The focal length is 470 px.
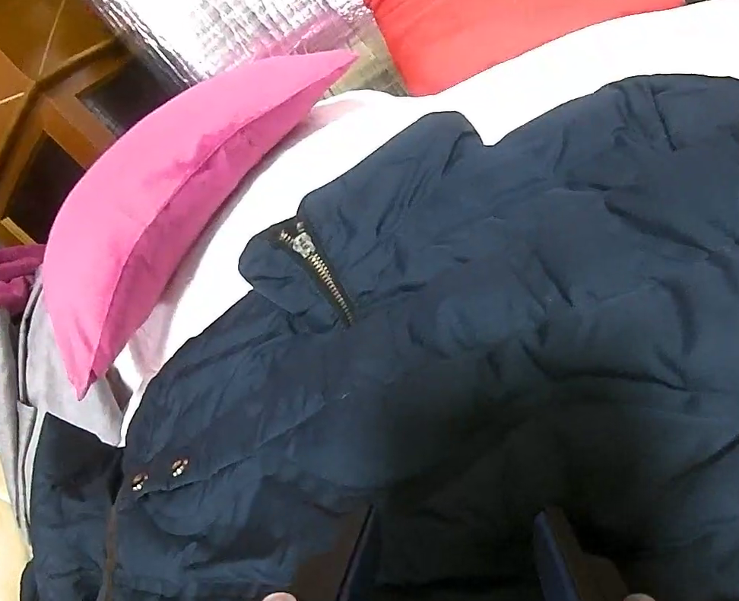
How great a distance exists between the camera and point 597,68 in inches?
12.15

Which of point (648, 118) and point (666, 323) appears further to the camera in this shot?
point (648, 118)

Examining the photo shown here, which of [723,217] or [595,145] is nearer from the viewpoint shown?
[723,217]

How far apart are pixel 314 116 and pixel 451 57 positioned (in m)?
0.18

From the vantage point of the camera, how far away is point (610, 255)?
0.14 metres

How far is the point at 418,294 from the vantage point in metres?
0.19

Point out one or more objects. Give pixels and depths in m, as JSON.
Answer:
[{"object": "pink pillow", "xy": [179, 192], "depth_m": 0.386}]

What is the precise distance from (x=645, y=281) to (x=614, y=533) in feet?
0.26

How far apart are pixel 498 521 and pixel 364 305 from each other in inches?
5.74

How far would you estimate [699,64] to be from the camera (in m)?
0.24

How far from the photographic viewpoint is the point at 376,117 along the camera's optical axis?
44.3cm

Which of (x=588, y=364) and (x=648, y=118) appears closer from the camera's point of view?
(x=588, y=364)

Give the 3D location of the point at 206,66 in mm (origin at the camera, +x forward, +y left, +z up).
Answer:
(770, 319, 448)

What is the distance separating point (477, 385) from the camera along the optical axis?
0.472 ft

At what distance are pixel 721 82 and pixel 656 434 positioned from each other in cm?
17.2

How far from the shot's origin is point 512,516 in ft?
0.36

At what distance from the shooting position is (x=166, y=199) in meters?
0.38

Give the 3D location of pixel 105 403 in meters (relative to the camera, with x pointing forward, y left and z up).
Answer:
(0.510, 0.335, -0.109)
